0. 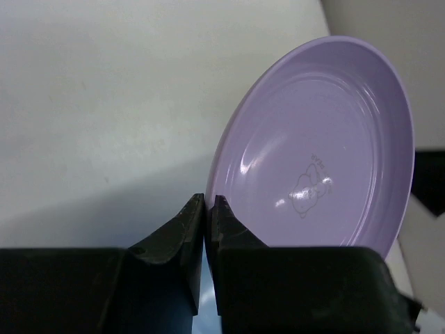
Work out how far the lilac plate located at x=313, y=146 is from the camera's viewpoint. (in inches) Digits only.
7.0
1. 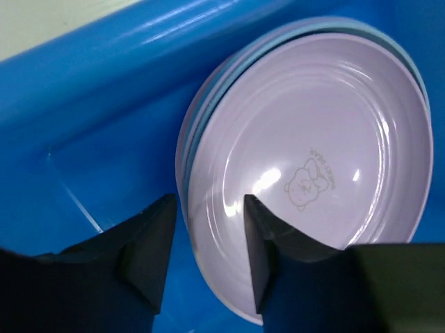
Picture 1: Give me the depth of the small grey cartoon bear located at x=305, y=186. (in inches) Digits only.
8.3
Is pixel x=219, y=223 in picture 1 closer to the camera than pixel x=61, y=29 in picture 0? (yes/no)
Yes.
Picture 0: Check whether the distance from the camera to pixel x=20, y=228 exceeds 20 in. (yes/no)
No.
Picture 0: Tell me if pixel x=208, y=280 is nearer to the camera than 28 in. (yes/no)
Yes.
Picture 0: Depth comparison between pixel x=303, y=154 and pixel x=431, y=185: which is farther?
pixel x=431, y=185
